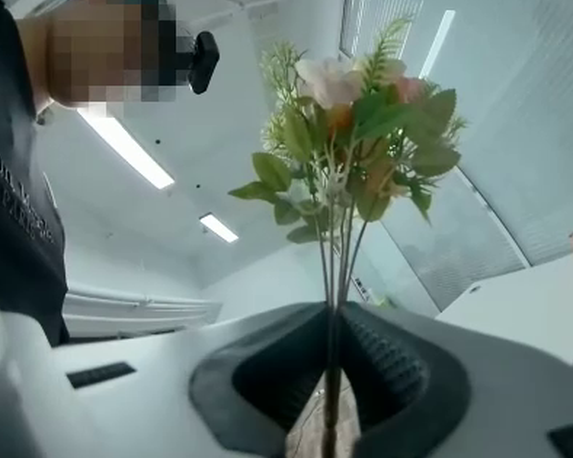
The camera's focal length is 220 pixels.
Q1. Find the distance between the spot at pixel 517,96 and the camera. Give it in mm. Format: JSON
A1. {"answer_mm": 363}

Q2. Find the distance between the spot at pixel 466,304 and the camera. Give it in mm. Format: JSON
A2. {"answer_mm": 797}

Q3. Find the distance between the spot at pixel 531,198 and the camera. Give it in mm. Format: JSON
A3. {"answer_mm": 472}

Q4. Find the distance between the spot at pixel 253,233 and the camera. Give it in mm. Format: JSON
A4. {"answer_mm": 4677}

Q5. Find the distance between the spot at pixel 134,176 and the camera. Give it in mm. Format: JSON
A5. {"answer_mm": 2447}

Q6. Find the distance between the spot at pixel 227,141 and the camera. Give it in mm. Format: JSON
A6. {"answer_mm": 2668}

